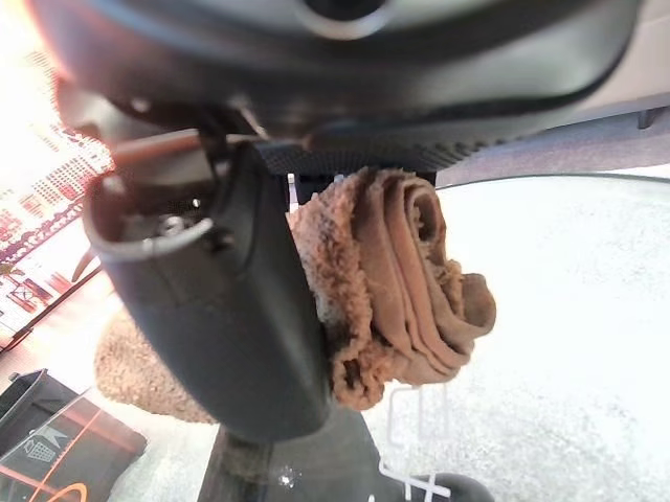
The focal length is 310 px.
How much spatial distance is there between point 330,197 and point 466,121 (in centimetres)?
3.7

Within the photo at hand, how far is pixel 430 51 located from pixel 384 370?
0.08 meters

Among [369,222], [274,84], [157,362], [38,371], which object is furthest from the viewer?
[38,371]

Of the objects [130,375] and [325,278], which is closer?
[325,278]

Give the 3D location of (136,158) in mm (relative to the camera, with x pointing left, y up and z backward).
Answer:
(32, 16, -51)

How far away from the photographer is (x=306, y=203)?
9.6 cm

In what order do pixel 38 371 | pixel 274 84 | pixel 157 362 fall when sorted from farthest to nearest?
pixel 38 371 → pixel 157 362 → pixel 274 84

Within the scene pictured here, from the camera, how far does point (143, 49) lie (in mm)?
42

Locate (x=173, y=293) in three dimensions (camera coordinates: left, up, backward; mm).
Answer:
(28, -6, -55)

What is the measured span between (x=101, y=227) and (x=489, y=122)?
0.07 m

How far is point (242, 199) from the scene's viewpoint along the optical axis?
5.6 centimetres

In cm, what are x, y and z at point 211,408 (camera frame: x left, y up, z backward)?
(2.8, -3.4, -7.1)

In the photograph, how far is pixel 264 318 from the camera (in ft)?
0.21

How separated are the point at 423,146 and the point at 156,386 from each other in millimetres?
116

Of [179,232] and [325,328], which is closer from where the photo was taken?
[179,232]

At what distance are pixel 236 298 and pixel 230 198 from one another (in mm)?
19

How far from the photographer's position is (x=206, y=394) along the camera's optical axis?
68 mm

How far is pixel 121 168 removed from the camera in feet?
0.17

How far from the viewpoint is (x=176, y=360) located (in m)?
0.06

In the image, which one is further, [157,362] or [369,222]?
[157,362]

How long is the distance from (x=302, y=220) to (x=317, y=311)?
26mm

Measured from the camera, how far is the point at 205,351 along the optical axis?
63 millimetres

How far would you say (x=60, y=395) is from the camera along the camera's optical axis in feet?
2.27
